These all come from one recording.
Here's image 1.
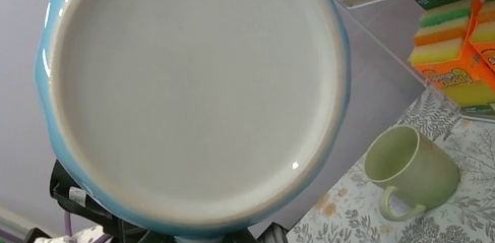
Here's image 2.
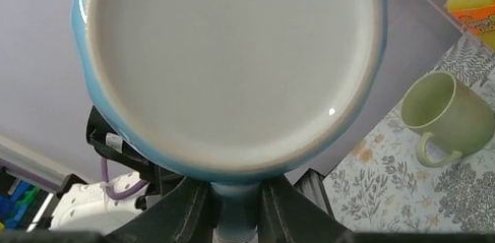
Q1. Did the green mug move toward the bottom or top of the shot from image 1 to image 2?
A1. top

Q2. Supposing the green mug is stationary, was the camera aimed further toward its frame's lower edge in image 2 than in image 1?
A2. yes

